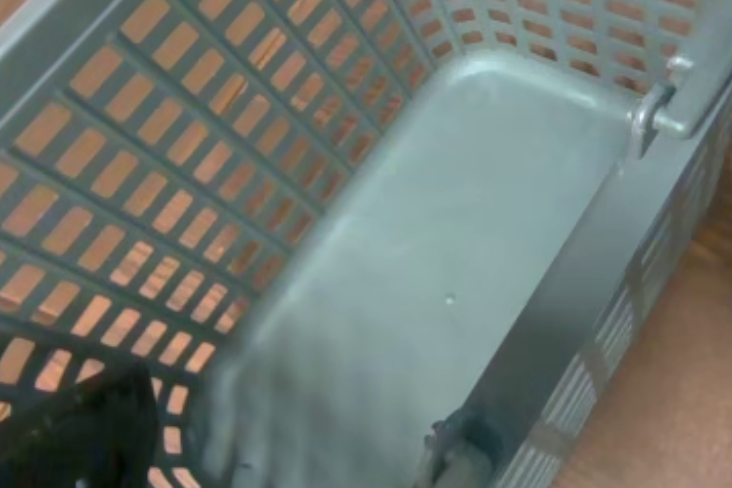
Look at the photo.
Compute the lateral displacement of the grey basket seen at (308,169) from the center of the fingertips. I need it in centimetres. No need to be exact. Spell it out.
left eleven centimetres
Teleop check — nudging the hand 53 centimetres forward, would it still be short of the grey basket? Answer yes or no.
no
